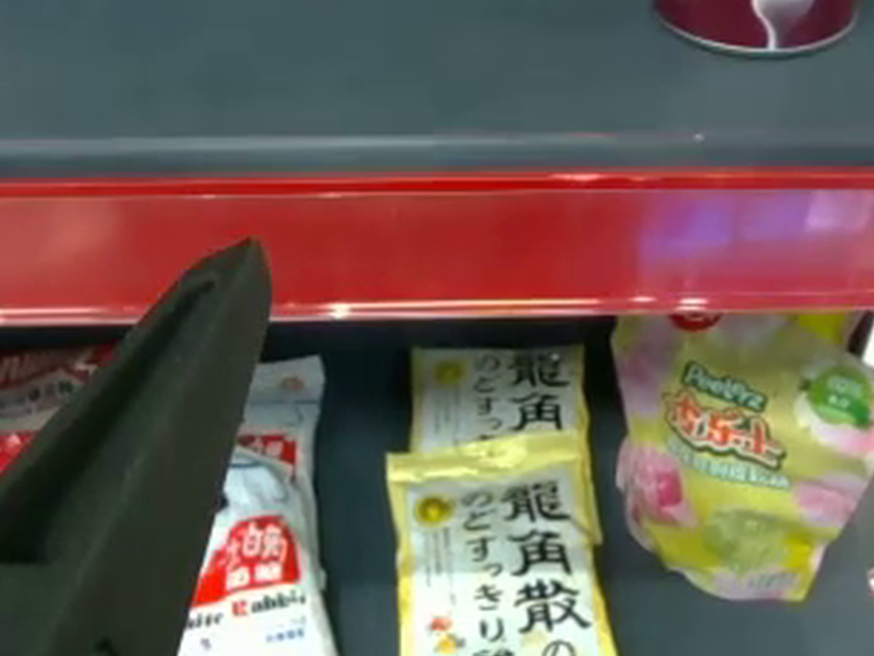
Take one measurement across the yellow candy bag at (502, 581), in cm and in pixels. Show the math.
Physical size ≈ 11.7 cm
Opposite edges: (399, 597), (595, 568)
Size in the image = √((595 − 399)² + (597 − 568)²) = 198 px
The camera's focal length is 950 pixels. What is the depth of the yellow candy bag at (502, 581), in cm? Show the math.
Distance from the camera = focal length × physical size / size in the image = 950 × 11.7 / 198 = 56.1 cm
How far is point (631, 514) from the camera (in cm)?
60.6
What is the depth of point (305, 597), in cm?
54.2
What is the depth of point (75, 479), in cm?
8.8
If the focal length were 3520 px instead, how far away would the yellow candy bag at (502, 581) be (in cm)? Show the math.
Distance from the camera = focal length × physical size / size in the image = 3520 × 11.7 / 198 = 208.0 cm
